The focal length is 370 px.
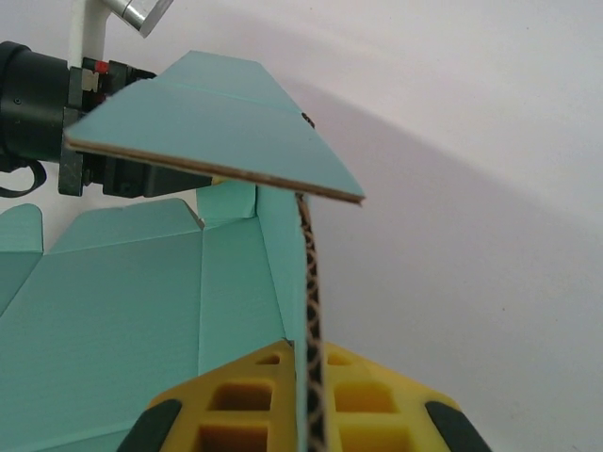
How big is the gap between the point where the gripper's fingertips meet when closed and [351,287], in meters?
0.143

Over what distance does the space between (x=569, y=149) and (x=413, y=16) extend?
0.187 m

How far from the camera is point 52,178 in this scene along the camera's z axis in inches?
12.01

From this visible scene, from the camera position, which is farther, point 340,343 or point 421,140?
point 421,140

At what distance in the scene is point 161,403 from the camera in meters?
0.064

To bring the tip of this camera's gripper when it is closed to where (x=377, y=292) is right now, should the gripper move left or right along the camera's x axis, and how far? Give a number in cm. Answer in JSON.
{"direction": "right", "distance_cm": 4.5}

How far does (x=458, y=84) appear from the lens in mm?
300

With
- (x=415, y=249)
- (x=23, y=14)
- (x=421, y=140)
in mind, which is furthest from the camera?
(x=23, y=14)

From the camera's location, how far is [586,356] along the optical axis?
19.9 cm

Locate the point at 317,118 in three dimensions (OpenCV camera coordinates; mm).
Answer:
(12, -88, 301)

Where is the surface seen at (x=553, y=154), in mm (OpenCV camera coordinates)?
(178, -50, 259)

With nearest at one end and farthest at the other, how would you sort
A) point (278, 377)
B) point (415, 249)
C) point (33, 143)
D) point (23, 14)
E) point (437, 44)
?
point (278, 377) < point (33, 143) < point (415, 249) < point (437, 44) < point (23, 14)

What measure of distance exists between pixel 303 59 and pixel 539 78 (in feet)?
0.645

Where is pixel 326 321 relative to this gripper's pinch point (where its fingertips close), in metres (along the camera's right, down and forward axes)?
(0.013, 0.023, 0.131)

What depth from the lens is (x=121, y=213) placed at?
0.278m

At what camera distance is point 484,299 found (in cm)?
22.0

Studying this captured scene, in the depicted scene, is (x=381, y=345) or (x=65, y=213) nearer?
(x=381, y=345)

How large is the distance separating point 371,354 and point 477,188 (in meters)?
0.135

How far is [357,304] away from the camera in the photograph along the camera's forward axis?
228mm

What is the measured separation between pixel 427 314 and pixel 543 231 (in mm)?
95

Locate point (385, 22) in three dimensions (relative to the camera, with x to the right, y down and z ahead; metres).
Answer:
(0.078, -0.193, 0.346)

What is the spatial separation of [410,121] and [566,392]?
0.202 meters

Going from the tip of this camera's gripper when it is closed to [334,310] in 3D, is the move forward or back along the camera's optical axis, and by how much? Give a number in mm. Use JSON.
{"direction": "forward", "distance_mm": 134}

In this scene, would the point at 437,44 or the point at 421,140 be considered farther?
the point at 437,44

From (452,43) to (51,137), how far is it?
1.036 feet

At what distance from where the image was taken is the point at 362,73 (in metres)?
0.318

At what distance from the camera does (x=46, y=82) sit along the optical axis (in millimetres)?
188
